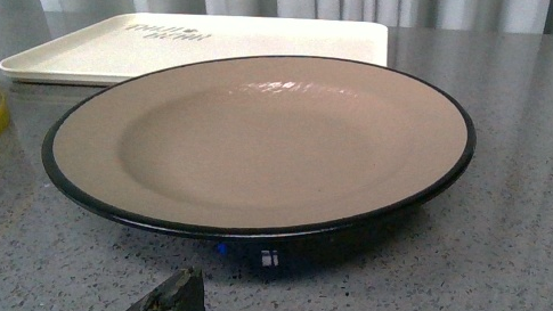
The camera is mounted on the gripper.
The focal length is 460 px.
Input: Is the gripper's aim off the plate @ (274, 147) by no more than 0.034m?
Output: No.
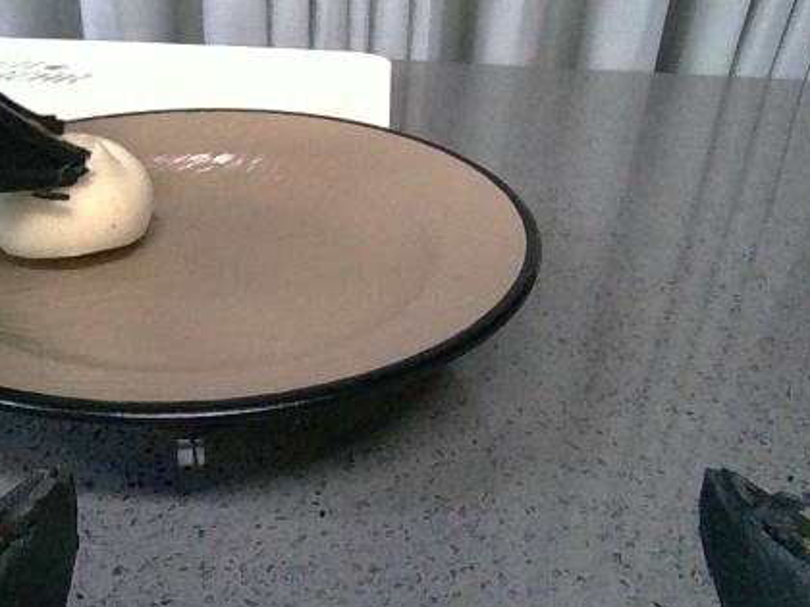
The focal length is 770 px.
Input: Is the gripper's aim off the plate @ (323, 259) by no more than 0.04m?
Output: No.
